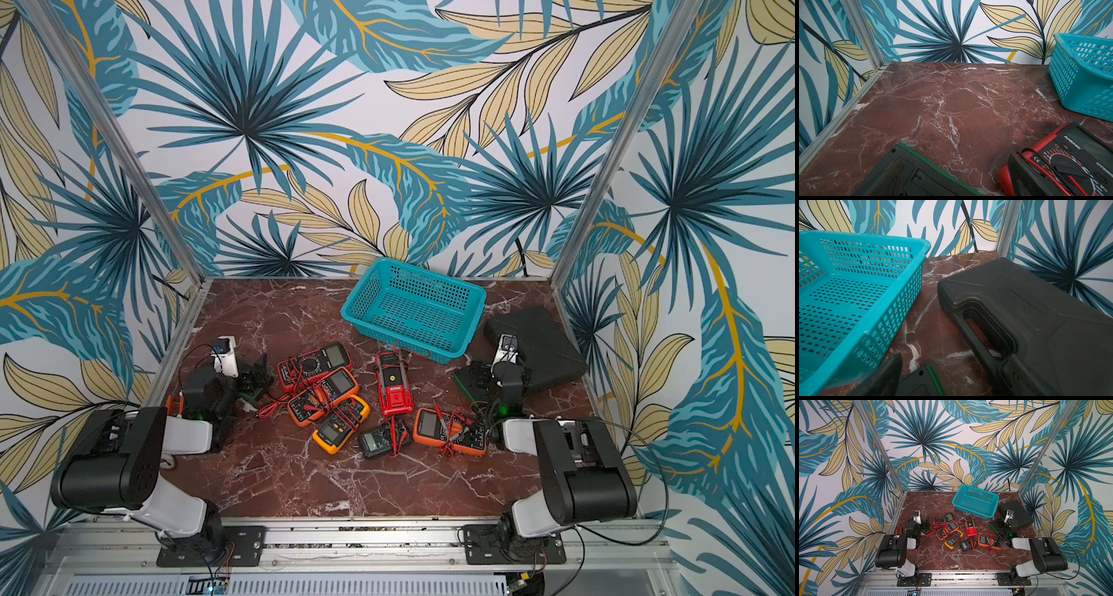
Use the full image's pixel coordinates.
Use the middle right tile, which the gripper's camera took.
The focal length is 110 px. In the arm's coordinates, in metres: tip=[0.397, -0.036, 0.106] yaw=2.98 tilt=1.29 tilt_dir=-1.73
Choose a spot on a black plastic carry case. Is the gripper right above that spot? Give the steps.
Black plastic carry case: pixel (1036, 319)
Where the gripper would land: (953, 385)
Offset right in the image: about 0.115 m
Offset up in the image: about 0.058 m
Image right, in the arm's axes = (cos(yaw), sin(yaw)) = (cos(2.98), sin(2.98)) = (-0.987, 0.161)
Image up, in the arm's axes = (-sin(yaw), cos(yaw)) = (-0.161, -0.987)
Move = offset right * image right + offset up * image up = 0.115 * (-0.987, 0.161) + 0.058 * (-0.161, -0.987) = (-0.123, -0.039) m
Goal = tip + move = (0.397, -0.036) + (-0.123, -0.039) = (0.274, -0.075) m
Distance to move = sqrt((-0.123)^2 + (-0.039)^2) = 0.129 m
Lined up (within 0.02 m)? 0.129 >= 0.02, so no
